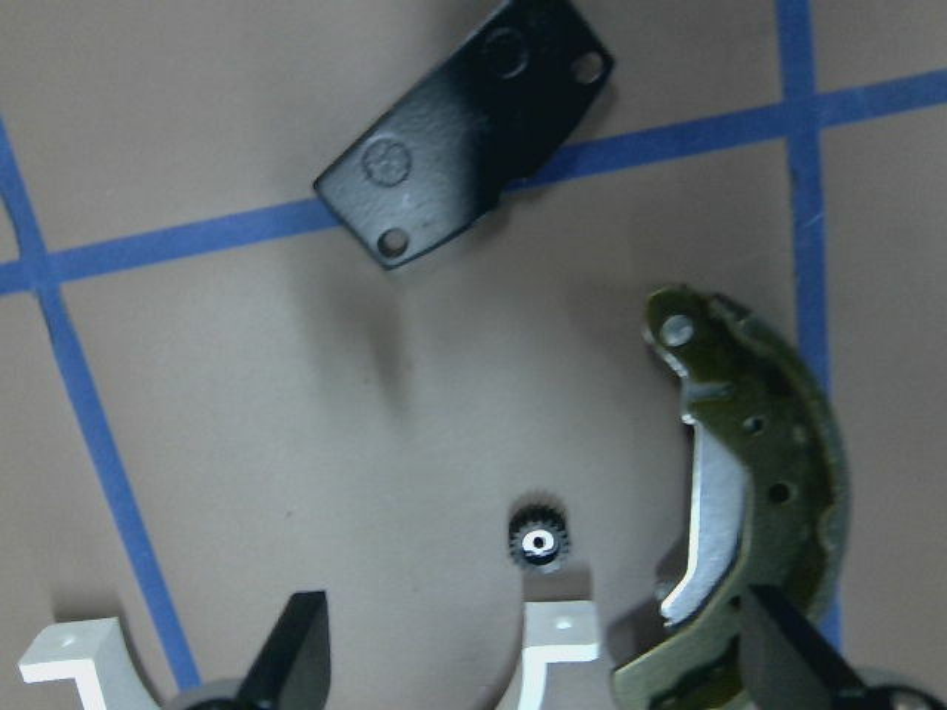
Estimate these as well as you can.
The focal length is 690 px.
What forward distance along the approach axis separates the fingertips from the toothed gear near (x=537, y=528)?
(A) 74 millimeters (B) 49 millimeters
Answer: (A)
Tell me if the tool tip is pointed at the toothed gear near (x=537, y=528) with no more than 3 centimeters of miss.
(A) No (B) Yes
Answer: (B)
